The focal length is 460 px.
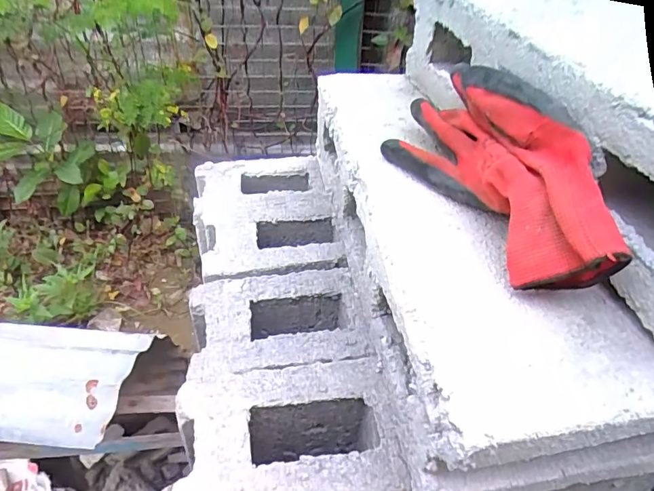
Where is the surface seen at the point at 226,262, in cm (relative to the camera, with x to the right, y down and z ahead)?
(-8.9, 1.5, 40.9)

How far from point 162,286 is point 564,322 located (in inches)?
58.34

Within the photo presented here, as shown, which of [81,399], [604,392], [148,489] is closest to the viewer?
[604,392]

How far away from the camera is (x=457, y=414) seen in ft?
0.685

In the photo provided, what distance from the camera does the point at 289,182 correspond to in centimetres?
53.6

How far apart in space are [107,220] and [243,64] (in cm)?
75.3

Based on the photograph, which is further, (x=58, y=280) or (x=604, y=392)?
(x=58, y=280)

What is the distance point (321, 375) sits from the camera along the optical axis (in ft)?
1.069

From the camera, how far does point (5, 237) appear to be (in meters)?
1.613

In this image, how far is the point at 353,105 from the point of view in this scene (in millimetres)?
421

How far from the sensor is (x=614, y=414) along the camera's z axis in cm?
21.3

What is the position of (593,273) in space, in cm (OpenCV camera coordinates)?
(13.5, 1.4, 23.4)

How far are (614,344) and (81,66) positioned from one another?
144.3 cm

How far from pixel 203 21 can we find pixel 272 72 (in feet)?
0.907

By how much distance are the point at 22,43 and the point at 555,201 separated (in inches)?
58.86

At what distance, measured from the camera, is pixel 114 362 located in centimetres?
91.8

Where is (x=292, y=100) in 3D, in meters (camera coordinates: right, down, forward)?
(-0.115, -0.479, 1.524)

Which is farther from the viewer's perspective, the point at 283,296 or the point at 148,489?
the point at 148,489

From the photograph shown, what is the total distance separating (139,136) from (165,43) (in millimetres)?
294

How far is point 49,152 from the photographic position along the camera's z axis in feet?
4.852

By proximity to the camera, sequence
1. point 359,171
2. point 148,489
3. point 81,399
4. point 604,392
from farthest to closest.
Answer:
point 148,489 → point 81,399 → point 359,171 → point 604,392

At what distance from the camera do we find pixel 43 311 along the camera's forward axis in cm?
131.1

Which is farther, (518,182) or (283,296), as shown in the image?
(283,296)
